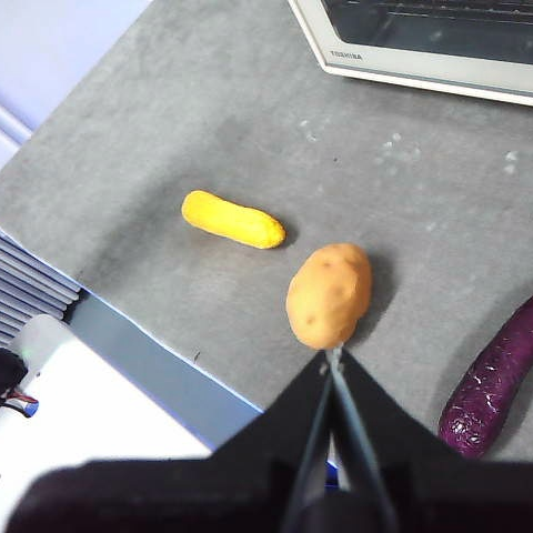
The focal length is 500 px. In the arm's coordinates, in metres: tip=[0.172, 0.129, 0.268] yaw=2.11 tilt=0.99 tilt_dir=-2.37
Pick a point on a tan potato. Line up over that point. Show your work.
Tan potato: at (330, 288)
Going straight down, the gripper lands at: (452, 503)
Offset right in the picture ~ -0.069 m
Offset up in the picture ~ 0.148 m
Picture right, in the arm's axes = (cos(yaw), sin(yaw)) = (cos(2.11), sin(2.11)) = (-0.513, 0.858)
Picture up, in the arm's axes = (-sin(yaw), cos(yaw)) = (-0.858, -0.513)
Move = offset right * picture right + offset up * picture up = -0.069 * (-0.513, 0.858) + 0.148 * (-0.858, -0.513) = (-0.092, -0.135) m
Target = tip + move = (0.172, 0.129) + (-0.092, -0.135) = (0.080, -0.006) m
Distance to move = sqrt((-0.092)**2 + (-0.135)**2) = 0.163 m
Lined up already (within 0.02 m)? 0.163 >= 0.02, so no
